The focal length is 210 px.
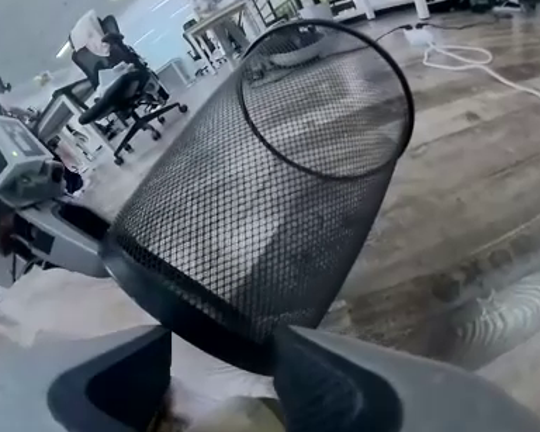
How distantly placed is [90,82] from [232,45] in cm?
301.2

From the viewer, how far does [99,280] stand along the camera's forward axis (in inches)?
17.02

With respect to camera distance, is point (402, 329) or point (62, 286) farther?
point (62, 286)

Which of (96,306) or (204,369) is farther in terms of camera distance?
(96,306)

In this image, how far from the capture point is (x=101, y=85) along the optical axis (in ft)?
3.194

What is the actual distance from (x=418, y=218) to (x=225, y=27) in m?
4.408

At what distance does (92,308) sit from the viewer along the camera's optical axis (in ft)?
1.202

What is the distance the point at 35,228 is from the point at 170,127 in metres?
1.417

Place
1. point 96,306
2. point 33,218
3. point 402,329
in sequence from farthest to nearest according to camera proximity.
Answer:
1. point 96,306
2. point 402,329
3. point 33,218

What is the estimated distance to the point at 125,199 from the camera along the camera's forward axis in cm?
75.0

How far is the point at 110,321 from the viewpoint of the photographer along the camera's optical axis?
0.321 meters

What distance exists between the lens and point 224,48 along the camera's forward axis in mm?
3251

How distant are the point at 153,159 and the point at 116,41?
0.979 metres

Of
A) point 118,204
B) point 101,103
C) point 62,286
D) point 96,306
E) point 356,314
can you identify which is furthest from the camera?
point 101,103

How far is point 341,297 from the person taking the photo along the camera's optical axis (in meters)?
0.224

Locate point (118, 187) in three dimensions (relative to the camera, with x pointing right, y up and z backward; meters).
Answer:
(-0.787, 0.156, -0.929)

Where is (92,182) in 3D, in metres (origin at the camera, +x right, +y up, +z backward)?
(-1.664, 0.340, -1.552)

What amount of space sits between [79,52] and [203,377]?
224.2 cm

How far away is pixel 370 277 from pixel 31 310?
1.143 meters

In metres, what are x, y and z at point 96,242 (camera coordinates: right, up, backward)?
(-0.152, -0.024, -0.147)

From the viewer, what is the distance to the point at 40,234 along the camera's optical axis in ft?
0.365

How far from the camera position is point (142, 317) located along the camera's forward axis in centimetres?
31.1

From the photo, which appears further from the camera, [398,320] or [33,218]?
[398,320]
